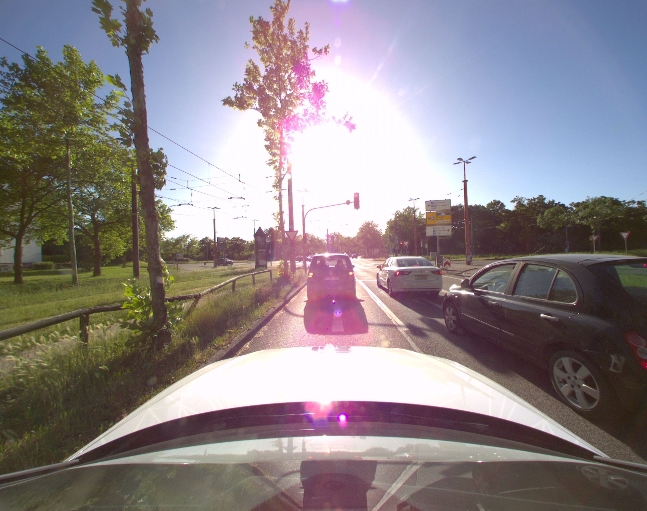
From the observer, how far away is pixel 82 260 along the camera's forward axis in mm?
35077

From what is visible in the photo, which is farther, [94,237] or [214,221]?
[214,221]

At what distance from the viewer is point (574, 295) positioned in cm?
252

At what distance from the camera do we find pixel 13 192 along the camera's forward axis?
74.1 ft

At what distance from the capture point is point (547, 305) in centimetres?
260

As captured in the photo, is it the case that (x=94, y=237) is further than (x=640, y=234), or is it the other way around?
(x=640, y=234)

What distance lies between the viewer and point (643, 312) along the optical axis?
6.80 ft

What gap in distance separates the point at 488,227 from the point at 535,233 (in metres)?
11.8

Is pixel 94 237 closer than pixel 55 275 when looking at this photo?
Yes

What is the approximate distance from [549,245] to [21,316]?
78740 millimetres

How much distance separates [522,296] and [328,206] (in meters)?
15.4

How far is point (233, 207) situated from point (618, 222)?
238 feet

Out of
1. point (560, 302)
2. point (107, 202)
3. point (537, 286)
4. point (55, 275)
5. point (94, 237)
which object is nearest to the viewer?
point (560, 302)

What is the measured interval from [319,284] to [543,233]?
7504cm

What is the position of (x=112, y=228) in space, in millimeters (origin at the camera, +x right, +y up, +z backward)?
(-25525, 2992, -28613)

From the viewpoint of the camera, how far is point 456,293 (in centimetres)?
447

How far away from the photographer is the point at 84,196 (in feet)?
76.9

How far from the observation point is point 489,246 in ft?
209

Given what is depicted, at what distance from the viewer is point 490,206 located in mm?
66242

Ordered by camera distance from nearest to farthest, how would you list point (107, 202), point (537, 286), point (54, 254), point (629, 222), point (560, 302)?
point (560, 302), point (537, 286), point (107, 202), point (629, 222), point (54, 254)

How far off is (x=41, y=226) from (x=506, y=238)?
8673 centimetres

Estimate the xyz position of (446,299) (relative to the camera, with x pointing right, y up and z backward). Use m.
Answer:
(2.48, -0.93, -5.06)

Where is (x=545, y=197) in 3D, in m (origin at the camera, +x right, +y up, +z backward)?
(54.55, 13.94, -60.71)
